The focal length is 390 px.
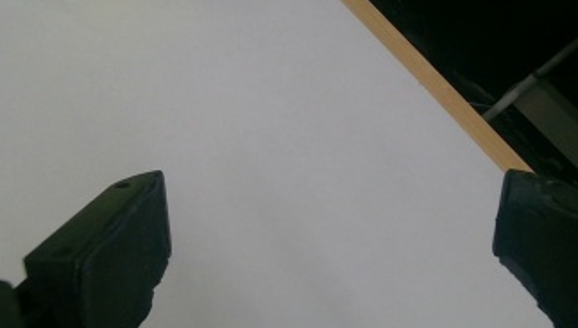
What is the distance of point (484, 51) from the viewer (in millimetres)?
1608

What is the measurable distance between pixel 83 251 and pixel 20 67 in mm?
218

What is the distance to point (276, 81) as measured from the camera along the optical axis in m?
0.318

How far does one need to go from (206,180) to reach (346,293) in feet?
0.355

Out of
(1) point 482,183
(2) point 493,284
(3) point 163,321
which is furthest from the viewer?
(1) point 482,183

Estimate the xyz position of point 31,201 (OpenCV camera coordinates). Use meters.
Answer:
(-0.124, 0.018, 0.188)

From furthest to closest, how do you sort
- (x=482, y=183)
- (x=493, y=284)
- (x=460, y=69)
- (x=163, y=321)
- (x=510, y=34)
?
(x=460, y=69), (x=510, y=34), (x=482, y=183), (x=493, y=284), (x=163, y=321)

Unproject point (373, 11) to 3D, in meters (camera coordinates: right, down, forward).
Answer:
(0.113, -0.204, 0.518)

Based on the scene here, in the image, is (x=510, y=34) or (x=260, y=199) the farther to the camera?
(x=510, y=34)

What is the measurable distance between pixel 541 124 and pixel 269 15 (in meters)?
1.507

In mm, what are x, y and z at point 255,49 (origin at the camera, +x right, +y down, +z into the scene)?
(-29, -98, 332)

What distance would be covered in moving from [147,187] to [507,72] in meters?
1.757

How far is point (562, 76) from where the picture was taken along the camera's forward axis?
4.611 ft

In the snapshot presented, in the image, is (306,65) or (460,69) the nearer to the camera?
(306,65)

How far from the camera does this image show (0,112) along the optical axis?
0.207 m

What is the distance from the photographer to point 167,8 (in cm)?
31.2

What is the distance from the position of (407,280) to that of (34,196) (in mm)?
222

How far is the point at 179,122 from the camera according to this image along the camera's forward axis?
25.3cm

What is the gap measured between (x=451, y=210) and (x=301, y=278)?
16.2 centimetres

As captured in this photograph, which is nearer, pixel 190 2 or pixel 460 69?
pixel 190 2

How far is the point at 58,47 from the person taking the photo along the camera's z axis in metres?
0.246

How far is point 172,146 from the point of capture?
0.788 feet

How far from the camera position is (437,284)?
10.54 inches
